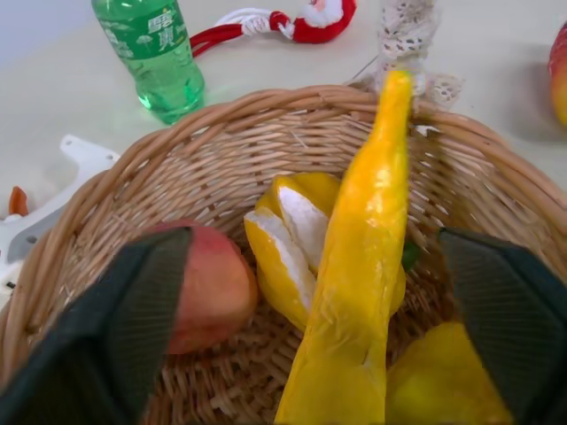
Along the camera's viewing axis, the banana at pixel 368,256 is 13.3 cm out.
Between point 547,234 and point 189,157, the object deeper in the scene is point 189,157.
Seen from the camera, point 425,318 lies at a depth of 18.6 cm.
